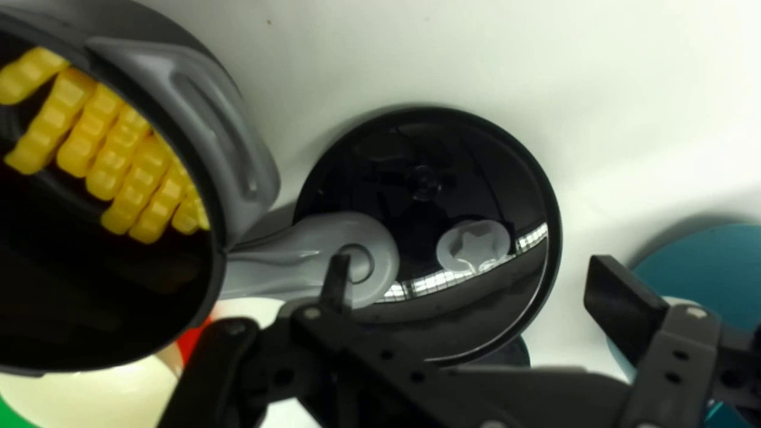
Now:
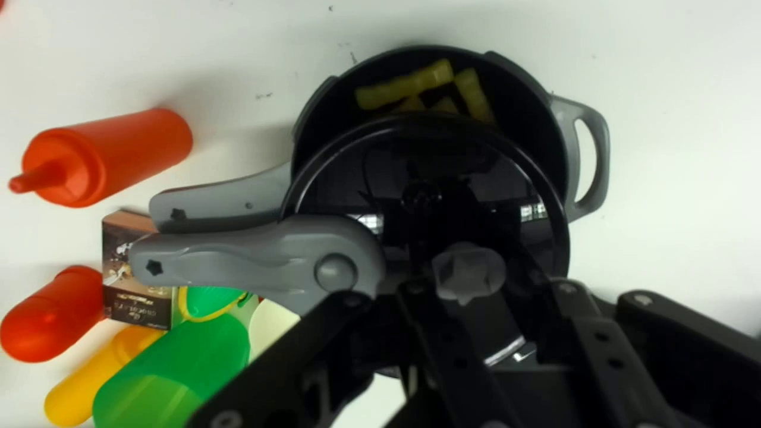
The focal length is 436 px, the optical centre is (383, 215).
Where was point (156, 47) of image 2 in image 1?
out of view
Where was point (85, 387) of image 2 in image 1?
out of view
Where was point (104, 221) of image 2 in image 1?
out of view
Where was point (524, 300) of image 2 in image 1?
on the gripper
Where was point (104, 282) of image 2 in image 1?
out of view
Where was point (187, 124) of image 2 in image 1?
out of view
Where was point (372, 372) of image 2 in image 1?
on the gripper
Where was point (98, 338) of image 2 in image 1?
out of view
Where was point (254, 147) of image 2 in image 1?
out of view
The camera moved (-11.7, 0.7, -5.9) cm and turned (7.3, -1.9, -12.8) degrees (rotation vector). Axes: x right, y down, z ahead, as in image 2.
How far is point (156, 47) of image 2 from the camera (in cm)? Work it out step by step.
Match in image 1: out of view, so can't triangulate
Depth by eye ≈ 24.9 cm
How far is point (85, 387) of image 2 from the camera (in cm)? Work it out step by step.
Match in image 1: out of view, so can't triangulate
Depth by eye ≈ 29.7 cm
